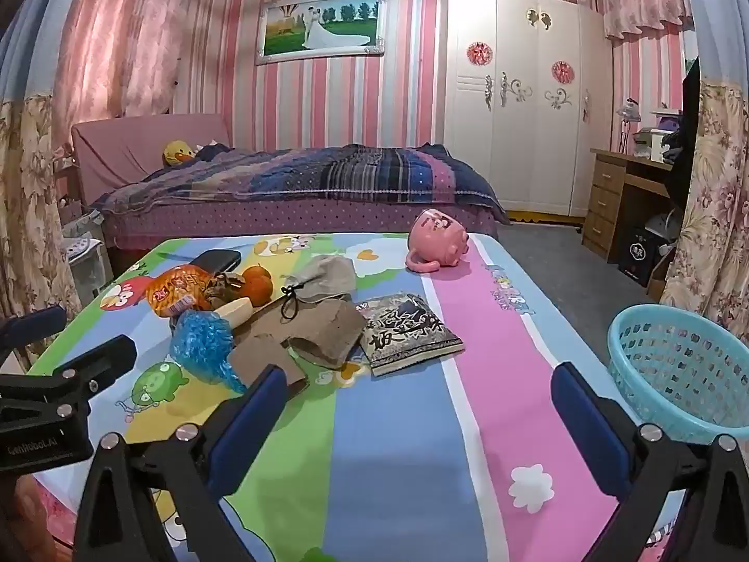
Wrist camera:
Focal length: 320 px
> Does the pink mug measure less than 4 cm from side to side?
No
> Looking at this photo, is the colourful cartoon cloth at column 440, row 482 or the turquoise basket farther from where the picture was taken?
I'd go with the turquoise basket.
